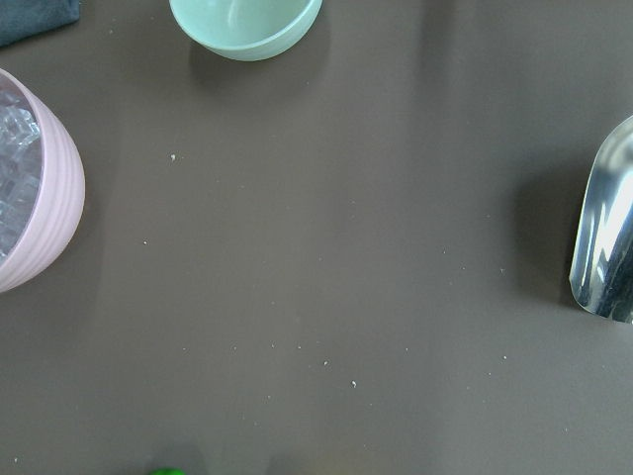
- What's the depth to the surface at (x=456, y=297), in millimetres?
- Around 350 millimetres.
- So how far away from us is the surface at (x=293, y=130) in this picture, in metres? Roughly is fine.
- About 0.40 metres.
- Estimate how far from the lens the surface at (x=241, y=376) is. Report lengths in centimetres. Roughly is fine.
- About 38 centimetres.
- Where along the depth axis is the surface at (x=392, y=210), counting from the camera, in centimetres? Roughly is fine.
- The camera is 37 centimetres from the surface at (x=392, y=210).
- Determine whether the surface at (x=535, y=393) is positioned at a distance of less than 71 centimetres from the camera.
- Yes
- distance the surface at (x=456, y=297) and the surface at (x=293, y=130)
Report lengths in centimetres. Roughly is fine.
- Best guess: 20 centimetres.
